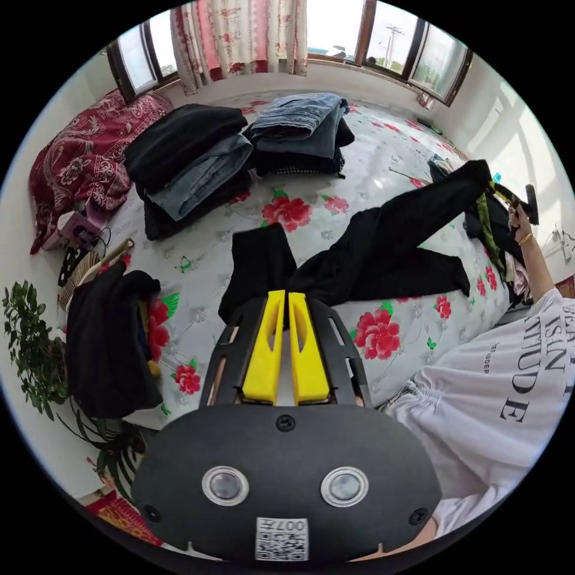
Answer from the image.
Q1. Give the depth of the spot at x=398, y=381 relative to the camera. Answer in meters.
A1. Looks like 0.385 m.

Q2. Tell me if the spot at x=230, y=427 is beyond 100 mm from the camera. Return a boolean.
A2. False

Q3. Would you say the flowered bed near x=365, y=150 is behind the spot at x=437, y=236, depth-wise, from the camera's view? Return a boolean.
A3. True

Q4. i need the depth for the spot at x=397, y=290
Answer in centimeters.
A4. The camera is 44.5 cm from the spot at x=397, y=290.

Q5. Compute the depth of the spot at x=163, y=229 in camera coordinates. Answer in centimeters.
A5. Roughly 45.1 cm.

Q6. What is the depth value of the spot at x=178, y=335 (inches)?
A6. Maybe 16.5 in.

